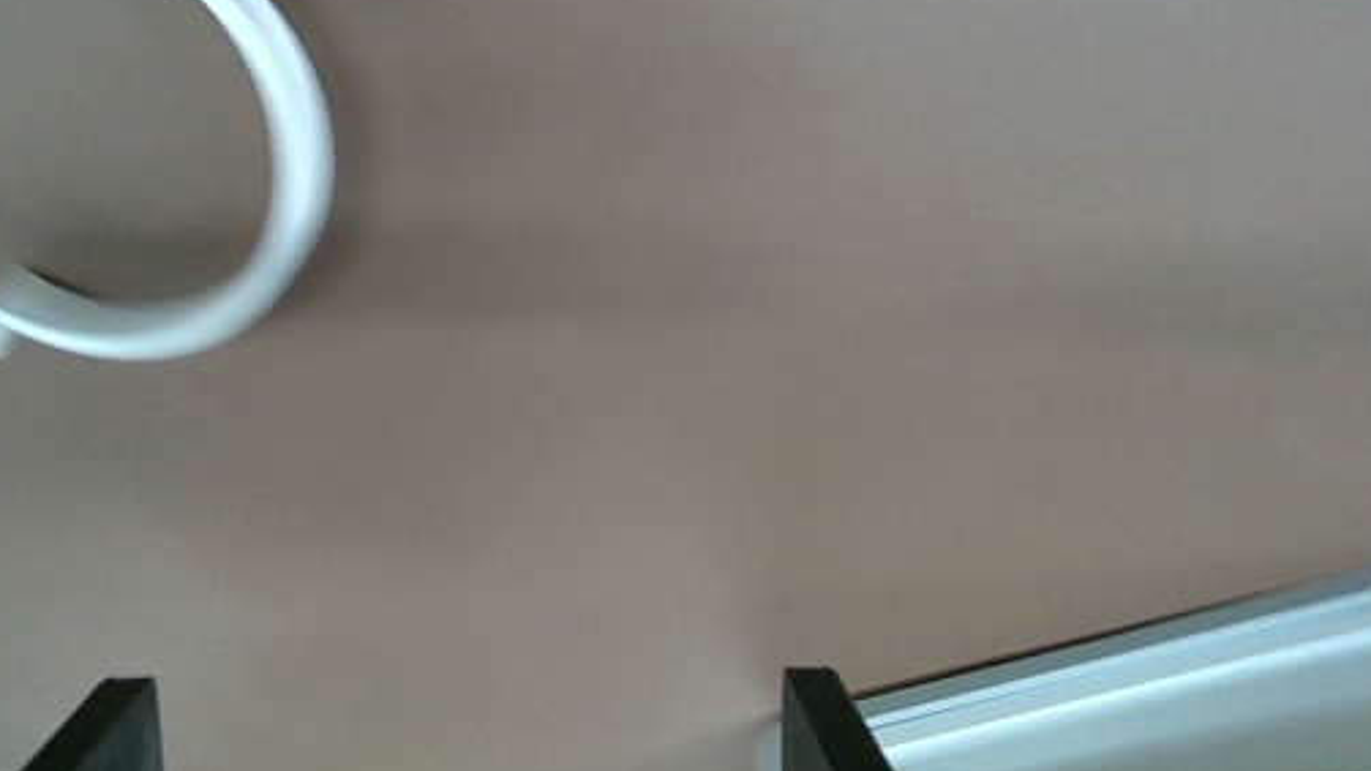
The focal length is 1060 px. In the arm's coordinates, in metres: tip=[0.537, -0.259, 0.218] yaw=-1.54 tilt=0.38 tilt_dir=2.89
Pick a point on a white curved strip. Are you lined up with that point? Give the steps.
White curved strip: pixel (17, 306)
Going straight down, the gripper lands at: (581, 190)
Offset right in the picture ~ -0.209 m
Offset up in the picture ~ -0.043 m
Picture right, in the arm's axes = (cos(yaw), sin(yaw)) = (cos(-1.54), sin(-1.54)) = (0.031, -1.000)
Picture up, in the arm's axes = (-sin(yaw), cos(yaw)) = (1.000, 0.031)
Move = offset right * picture right + offset up * picture up = -0.209 * (0.031, -1.000) + (-0.043) * (1.000, 0.031) = (-0.049, 0.208) m
Goal = tip + move = (0.537, -0.259) + (-0.049, 0.208) = (0.488, -0.051) m
Distance to move = sqrt((-0.049)**2 + 0.208**2) = 0.214 m
Lined up (within 0.02 m)? 0.214 >= 0.02, so no
